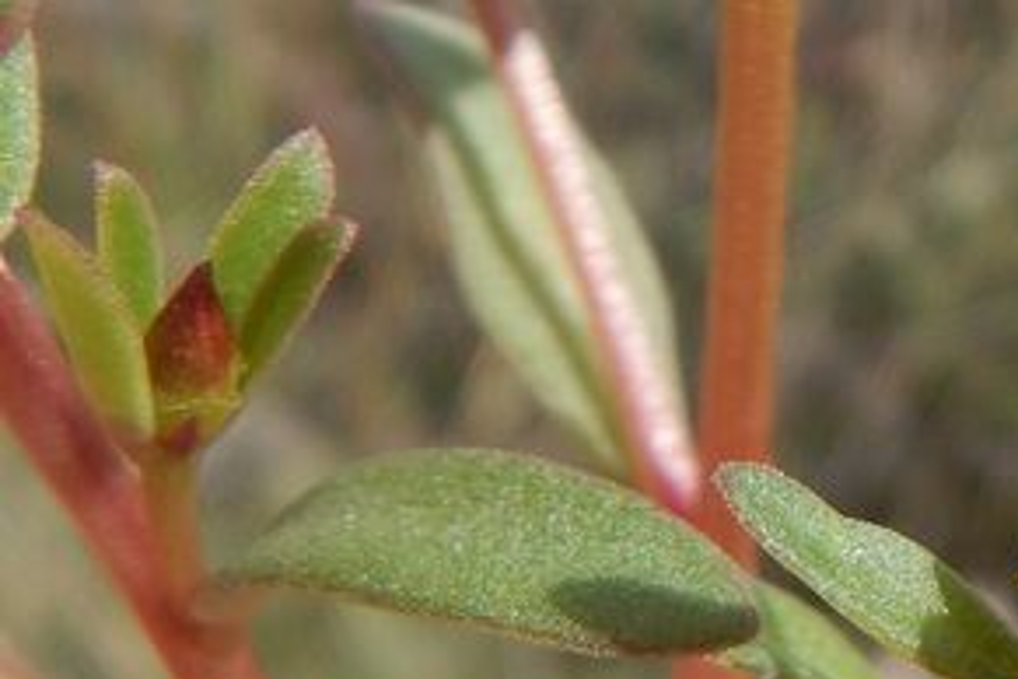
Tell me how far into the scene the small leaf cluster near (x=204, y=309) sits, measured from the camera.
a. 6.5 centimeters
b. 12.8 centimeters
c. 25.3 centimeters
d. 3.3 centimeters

b

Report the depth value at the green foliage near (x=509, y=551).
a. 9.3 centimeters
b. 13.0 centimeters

b

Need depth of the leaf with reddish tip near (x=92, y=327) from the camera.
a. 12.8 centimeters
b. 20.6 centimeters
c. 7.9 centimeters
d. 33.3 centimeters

a

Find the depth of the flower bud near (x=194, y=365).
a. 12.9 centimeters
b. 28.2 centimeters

a

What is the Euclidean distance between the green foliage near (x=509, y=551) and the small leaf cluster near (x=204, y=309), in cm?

1.3 centimeters.

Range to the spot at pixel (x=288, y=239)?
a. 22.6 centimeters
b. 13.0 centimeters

b

